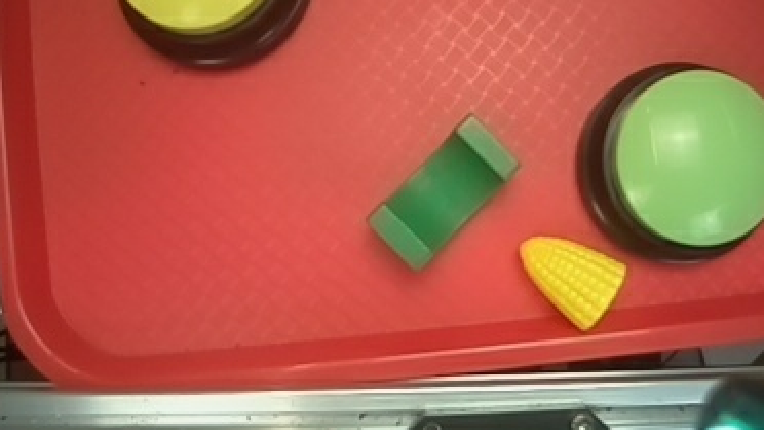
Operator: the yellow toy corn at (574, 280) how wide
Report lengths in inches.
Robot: 1.1 in
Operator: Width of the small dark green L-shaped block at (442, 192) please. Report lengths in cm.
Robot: 3.0 cm
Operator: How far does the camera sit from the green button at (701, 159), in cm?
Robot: 26.9 cm
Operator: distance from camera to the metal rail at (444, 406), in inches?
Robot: 11.1 in
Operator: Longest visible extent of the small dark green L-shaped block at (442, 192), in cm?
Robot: 6.0 cm
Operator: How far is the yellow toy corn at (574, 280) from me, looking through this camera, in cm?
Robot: 28.0 cm
